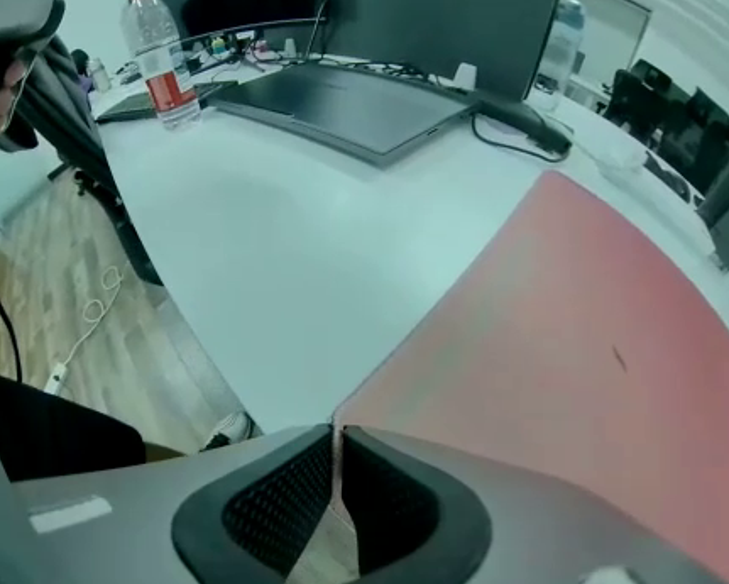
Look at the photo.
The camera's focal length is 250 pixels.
**Question:** whether the point at (542, 368) is farther from the viewer than the point at (533, 232)
**Answer:** no

**Question:** Which one is deeper in the image, the point at (420, 298) or the point at (269, 388)?
**Answer:** the point at (420, 298)

**Question:** If you stretched a string from the point at (542, 368) straight to the point at (232, 77), how long would it be, in mm?
**Answer:** 789mm

**Question:** In terms of distance from the camera, does the point at (232, 77) exceed the point at (185, 412)?
**Answer:** no

**Question:** If I'm looking through this camera, how far away is the point at (251, 319), in mm?
**Answer:** 142mm

